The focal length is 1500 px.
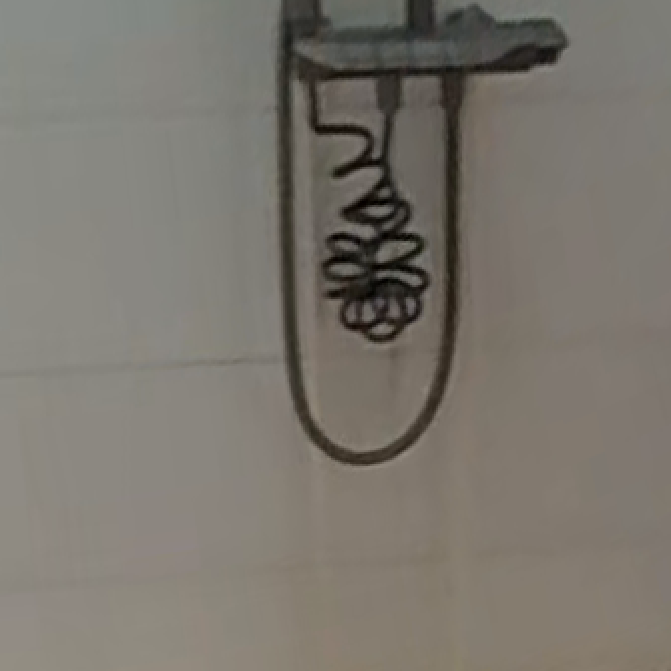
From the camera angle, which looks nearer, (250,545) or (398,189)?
(398,189)

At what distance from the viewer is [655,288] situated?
131.8 centimetres

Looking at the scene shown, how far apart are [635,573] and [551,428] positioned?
0.246 m

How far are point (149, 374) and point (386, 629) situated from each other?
37.4 cm

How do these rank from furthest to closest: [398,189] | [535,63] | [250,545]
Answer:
1. [250,545]
2. [398,189]
3. [535,63]

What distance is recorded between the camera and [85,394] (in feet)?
4.688

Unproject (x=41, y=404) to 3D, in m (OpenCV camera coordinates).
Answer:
(-0.273, 0.065, 1.403)

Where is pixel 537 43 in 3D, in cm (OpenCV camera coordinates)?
(14.8, -21.2, 111.3)

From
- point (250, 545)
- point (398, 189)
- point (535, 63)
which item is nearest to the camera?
point (535, 63)

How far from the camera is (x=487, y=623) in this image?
5.094ft

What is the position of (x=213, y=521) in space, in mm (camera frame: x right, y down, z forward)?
(-120, 183, 1470)

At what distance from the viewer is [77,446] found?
1.469m

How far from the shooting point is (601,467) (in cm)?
145.0

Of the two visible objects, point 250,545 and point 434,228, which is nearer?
point 434,228

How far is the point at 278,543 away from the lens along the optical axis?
145.7cm

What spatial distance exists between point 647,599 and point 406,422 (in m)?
0.348

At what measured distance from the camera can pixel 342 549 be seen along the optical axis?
1451 mm

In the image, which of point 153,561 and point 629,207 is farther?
point 153,561

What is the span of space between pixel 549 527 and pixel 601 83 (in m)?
0.517

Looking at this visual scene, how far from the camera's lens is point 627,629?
1581mm

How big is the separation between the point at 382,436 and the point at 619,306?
27.4 cm

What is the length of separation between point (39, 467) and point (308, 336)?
331mm

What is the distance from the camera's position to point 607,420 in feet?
4.633
